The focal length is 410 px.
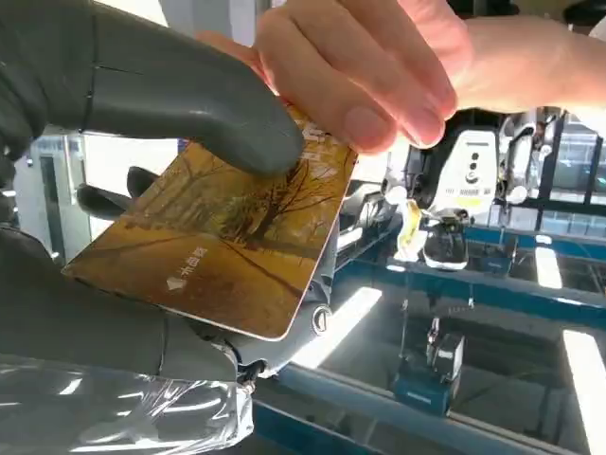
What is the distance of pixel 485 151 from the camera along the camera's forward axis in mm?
1749

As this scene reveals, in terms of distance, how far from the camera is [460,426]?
2029mm

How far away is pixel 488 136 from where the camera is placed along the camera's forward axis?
173.7cm

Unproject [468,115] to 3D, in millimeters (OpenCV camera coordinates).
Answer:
(712, -484, 1779)

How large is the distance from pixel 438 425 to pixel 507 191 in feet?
3.975

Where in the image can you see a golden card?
[219,242]

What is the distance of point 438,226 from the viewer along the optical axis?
6.465ft

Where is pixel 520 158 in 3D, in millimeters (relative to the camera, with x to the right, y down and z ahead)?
(988, -312, 1877)

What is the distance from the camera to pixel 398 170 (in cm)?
183.8

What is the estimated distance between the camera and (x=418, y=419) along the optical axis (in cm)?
211.6

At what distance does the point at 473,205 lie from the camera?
1800mm

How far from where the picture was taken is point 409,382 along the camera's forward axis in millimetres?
2008
